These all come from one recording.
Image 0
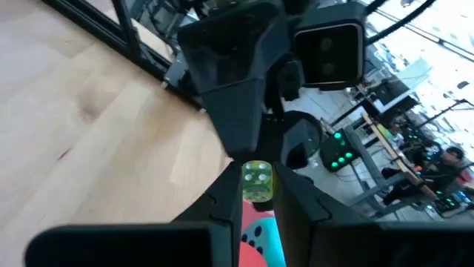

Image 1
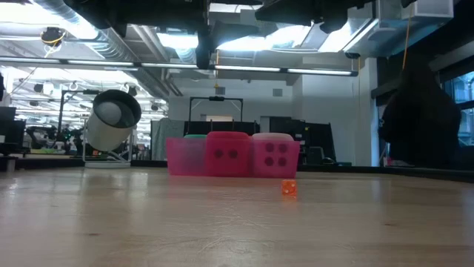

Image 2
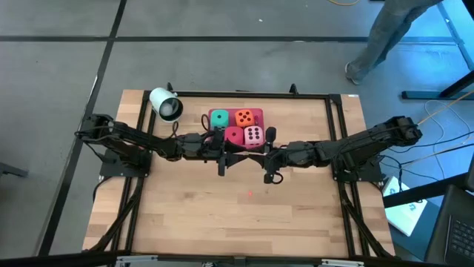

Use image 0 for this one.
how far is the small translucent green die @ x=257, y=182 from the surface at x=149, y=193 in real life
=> They're about 28.8 centimetres apart.
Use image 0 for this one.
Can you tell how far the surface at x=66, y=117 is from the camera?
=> Depth: 34.1 centimetres.
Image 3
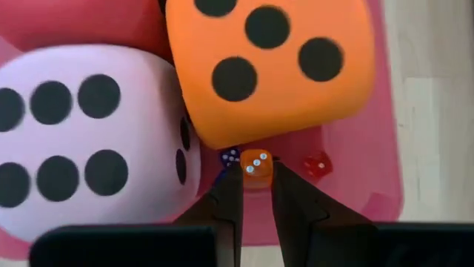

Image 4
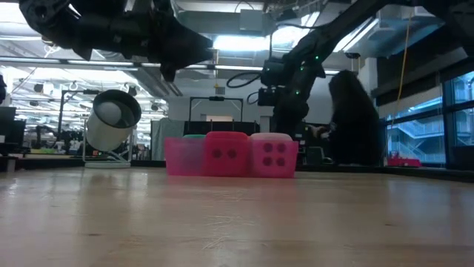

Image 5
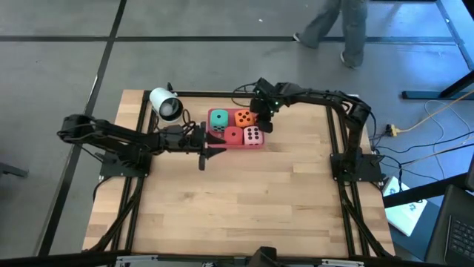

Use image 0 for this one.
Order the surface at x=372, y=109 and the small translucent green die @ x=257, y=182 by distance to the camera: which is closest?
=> The small translucent green die @ x=257, y=182 is nearer.
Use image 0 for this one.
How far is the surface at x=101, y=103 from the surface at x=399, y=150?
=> My estimate is 355.7 centimetres.
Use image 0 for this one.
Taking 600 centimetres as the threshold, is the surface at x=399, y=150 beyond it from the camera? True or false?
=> false
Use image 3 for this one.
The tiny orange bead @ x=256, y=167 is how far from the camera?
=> Roughly 10.5 centimetres from the viewpoint.
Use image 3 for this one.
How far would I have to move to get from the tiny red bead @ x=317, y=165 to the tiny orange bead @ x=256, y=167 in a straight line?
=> About 7.4 centimetres apart.
